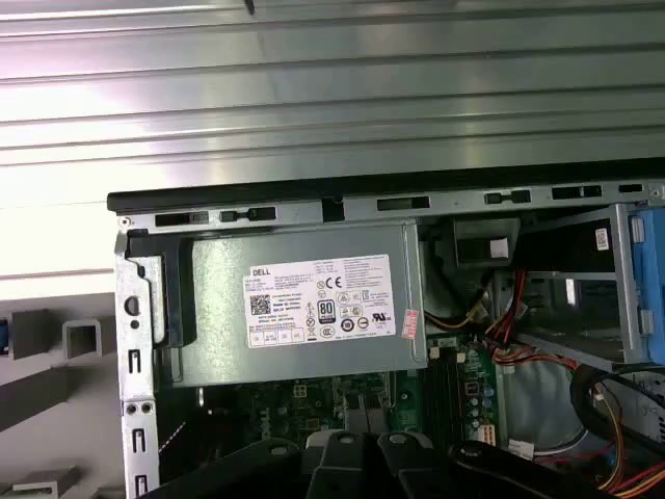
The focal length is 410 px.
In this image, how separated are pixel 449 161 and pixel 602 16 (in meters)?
0.211

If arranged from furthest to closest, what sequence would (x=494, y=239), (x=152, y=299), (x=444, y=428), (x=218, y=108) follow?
(x=218, y=108)
(x=444, y=428)
(x=494, y=239)
(x=152, y=299)

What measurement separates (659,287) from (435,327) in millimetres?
179

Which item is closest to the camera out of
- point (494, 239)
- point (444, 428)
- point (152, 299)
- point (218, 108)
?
point (152, 299)

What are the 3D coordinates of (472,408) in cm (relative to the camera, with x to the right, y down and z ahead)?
(12.0, 13.2, 35.1)

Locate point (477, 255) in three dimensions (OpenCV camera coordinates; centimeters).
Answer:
(7.9, 0.0, 22.3)

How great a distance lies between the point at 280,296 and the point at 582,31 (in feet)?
1.318

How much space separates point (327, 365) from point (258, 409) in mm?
165

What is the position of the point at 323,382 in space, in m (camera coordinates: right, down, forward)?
(-0.008, 0.109, 0.352)

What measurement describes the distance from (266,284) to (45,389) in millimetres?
252

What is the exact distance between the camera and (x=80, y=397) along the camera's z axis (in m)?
0.361

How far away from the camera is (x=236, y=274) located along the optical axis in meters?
0.215

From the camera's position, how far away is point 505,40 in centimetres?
39.1

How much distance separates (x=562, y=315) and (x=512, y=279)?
58mm

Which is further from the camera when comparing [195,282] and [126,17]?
[126,17]

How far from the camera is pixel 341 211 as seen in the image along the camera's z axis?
0.686 ft

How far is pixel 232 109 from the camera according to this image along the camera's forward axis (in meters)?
0.381

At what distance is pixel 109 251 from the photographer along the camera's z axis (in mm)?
372

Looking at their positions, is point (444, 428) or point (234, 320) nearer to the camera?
point (234, 320)

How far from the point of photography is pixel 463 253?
0.731ft

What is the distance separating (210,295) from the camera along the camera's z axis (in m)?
0.214

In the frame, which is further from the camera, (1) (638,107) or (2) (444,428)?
(1) (638,107)

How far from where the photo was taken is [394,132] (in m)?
0.384
